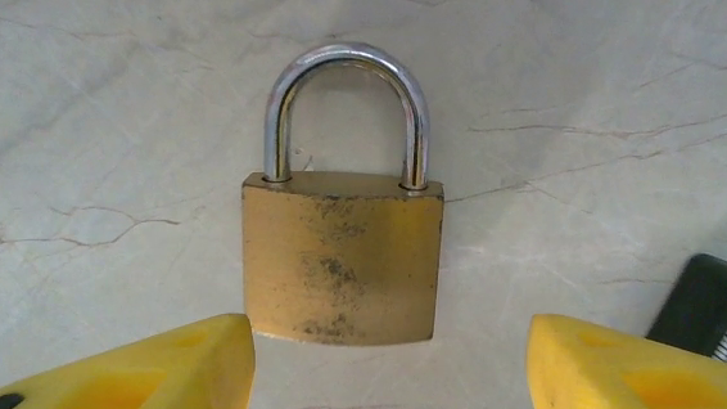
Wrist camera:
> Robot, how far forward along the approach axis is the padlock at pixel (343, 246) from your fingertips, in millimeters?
About 25 millimeters.
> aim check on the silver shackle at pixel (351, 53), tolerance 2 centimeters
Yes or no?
No.
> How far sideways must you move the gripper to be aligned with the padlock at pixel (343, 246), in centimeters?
Left: 1.0 centimeters.
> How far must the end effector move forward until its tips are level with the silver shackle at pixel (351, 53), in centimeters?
About 5.1 centimeters.
